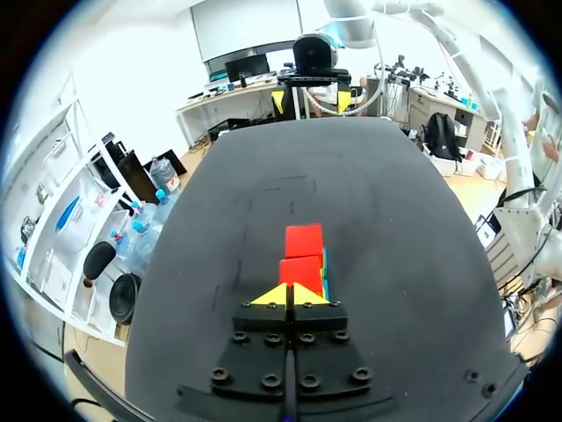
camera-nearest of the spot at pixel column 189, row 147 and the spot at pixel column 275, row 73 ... the spot at pixel column 275, row 73
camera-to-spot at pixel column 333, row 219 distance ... 0.3 meters
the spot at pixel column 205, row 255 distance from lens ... 0.3 meters
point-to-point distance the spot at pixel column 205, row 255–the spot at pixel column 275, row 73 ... 2.9 meters
